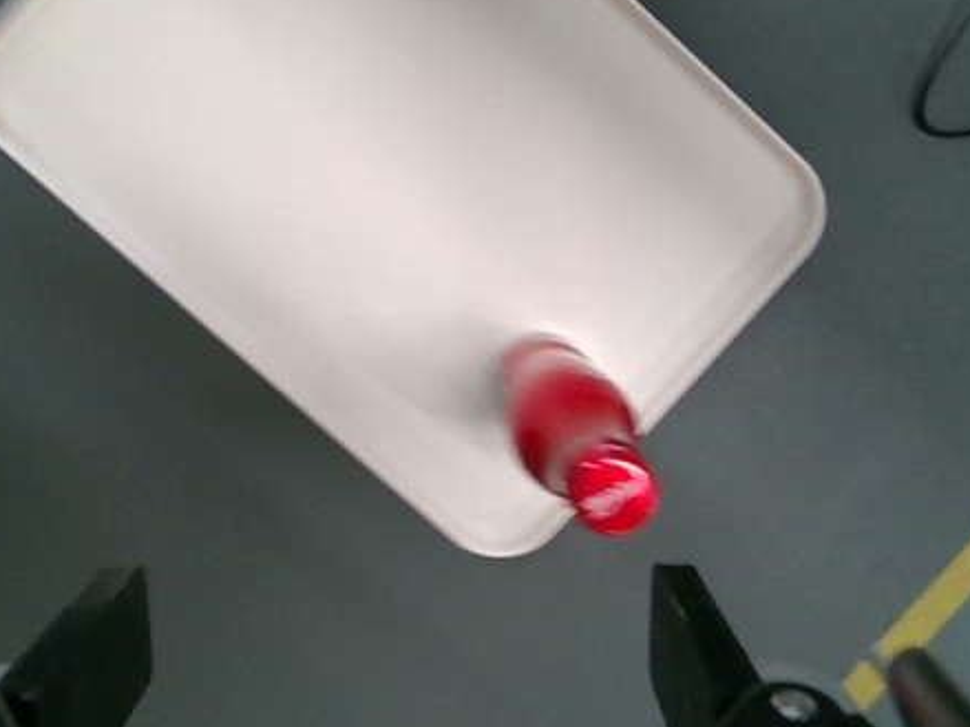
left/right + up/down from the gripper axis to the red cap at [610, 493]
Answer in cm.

It's 6.8 cm right and 3.8 cm down in the gripper's frame.

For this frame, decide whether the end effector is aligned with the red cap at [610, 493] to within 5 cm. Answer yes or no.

No

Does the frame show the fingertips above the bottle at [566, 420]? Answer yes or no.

No.

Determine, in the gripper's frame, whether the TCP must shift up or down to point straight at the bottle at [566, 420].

In the gripper's own frame, the vertical direction toward the bottle at [566, 420] is down.

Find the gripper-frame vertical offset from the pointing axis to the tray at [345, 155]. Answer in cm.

The TCP, moving up or down in the gripper's own frame to center on the tray at [345, 155], needs to go 8.3 cm up.

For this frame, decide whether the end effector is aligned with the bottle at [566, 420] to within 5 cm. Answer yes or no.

No

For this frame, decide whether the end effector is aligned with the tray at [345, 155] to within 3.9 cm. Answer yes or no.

No

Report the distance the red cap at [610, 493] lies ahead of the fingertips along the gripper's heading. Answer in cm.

Estimated 14.1 cm.

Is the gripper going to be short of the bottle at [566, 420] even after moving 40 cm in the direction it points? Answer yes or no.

No

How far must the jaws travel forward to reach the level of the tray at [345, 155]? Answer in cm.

I'd say 28.6 cm.

